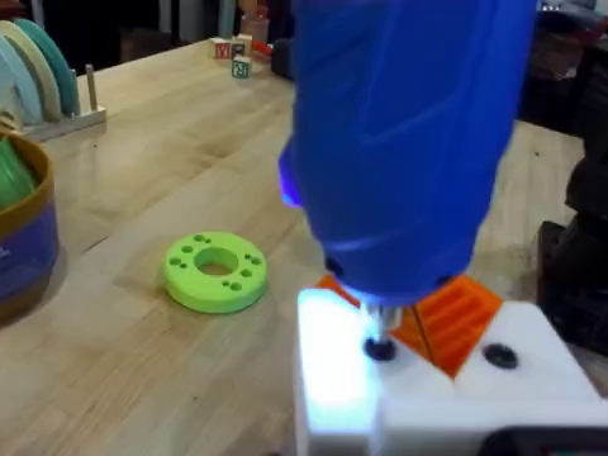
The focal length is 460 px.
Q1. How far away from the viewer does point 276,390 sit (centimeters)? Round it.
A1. 32 cm

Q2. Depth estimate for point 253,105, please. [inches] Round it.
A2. 29 in

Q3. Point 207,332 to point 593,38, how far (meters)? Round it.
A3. 1.87 m

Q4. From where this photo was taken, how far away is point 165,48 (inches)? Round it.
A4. 93 in

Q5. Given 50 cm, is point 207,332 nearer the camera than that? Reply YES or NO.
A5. YES

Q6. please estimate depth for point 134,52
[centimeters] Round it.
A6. 231 cm

